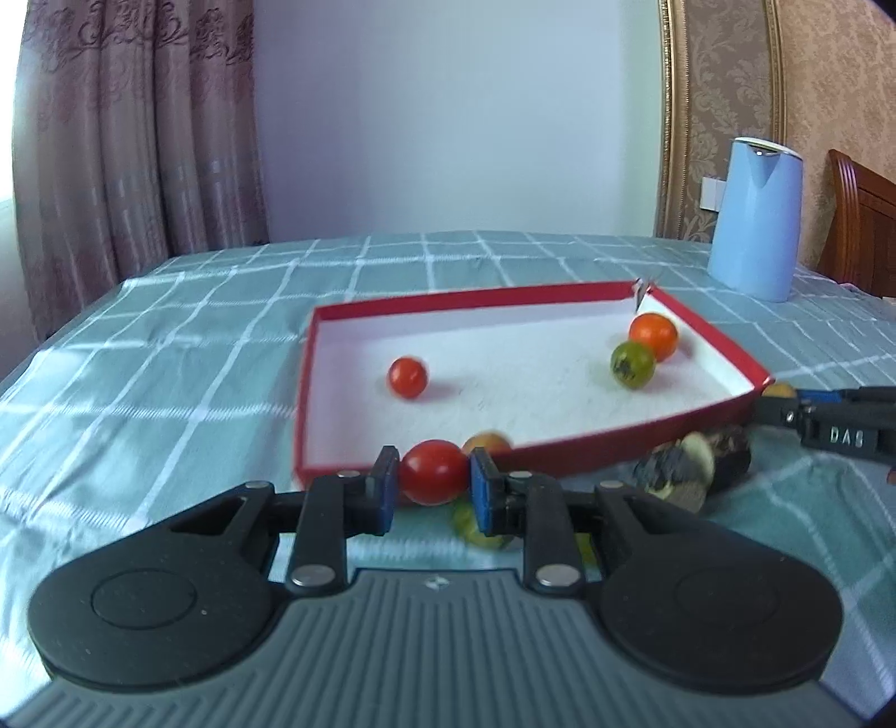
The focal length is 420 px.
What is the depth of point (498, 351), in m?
0.325
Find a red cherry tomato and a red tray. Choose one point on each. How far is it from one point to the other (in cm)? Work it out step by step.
Red cherry tomato: at (433, 472), depth ≈ 14.0 cm
Red tray: at (303, 415), depth ≈ 21.7 cm
Difference in the image plane ≈ 7.1 cm
Depth difference = 21.7 − 14.0 = 7.7 cm
Total distance = √(difference in the image plane² + depth difference²) = √(7.1² + 7.7²) = 10.5 cm
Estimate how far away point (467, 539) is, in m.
0.172
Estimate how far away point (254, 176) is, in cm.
118.6
